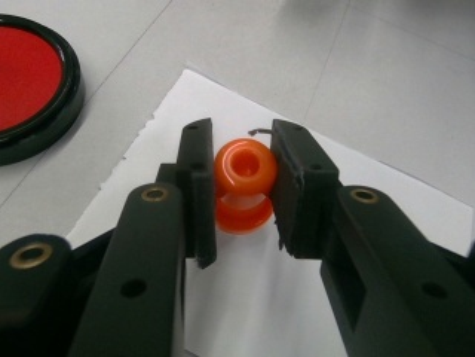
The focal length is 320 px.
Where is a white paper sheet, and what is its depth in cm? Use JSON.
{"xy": [257, 308], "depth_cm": 11.4}
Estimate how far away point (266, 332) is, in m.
0.112
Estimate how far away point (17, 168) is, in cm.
12.4
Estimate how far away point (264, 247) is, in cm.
12.5
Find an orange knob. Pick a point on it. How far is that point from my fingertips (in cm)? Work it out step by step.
Where the fingertips would meet: at (233, 164), depth ≈ 10.8 cm
Orange knob: at (244, 167), depth ≈ 10.4 cm
Forward = object depth - fingertip depth = 10.4 - 10.8 = -0.4 cm
Right of the fingertips ≈ 0.3 cm
Down from the fingertips ≈ 0.1 cm
Distance = √(forward² + right² + down²) = √((-0.4)² + 0.3² + 0.1²) = 0.5 cm
